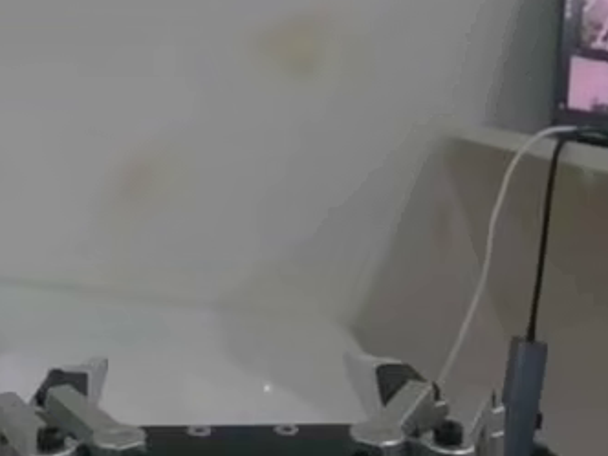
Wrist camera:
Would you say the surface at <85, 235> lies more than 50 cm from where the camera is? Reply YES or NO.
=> YES
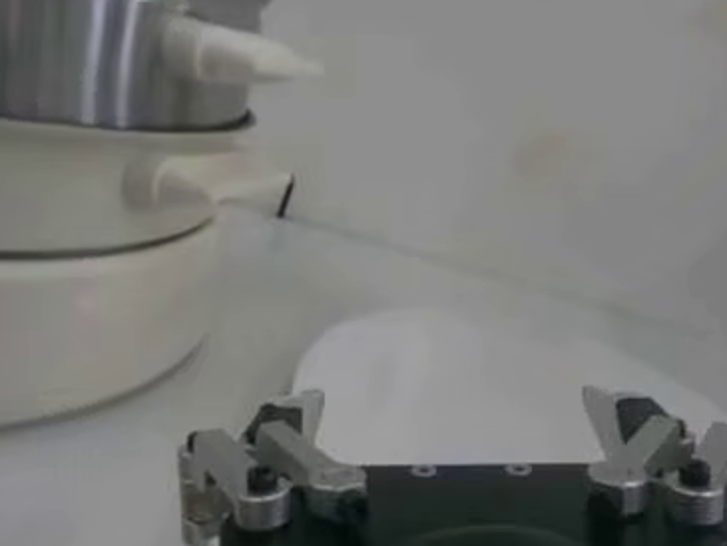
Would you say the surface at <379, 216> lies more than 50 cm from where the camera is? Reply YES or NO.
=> YES
